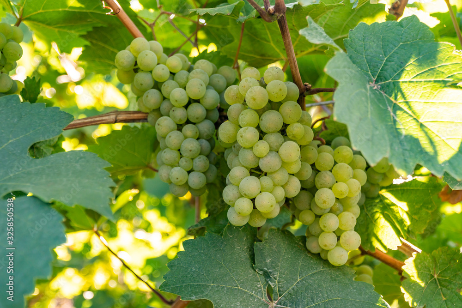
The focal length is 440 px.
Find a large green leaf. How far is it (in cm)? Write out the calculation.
Location: (397, 213)
Edges: (361, 240), (438, 183)
Size in the image = √((438 - 361)² + (240 - 183)²) = 96 px
True size ≈ 7.3 cm
Distance = focal length · true size / size in the image = 440 · 7.3 / 96 = 33.5 cm
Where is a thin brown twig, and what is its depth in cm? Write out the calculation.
Location: (109, 118)
Edges: (63, 129), (147, 114)
Size in the image = √((147 - 63)² + (129 - 114)²) = 85 px
True size ≈ 6.8 cm
Distance = focal length · true size / size in the image = 440 · 6.8 / 85 = 35.2 cm
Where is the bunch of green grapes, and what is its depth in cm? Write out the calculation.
Location: (263, 146)
Edges: (257, 226), (268, 68)
Size in the image = √((268 - 257)² + (226 - 68)²) = 158 px
True size ≈ 10.3 cm
Distance = focal length · true size / size in the image = 440 · 10.3 / 158 = 28.7 cm
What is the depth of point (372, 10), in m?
0.355
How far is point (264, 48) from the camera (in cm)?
38.8
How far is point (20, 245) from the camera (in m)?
0.241
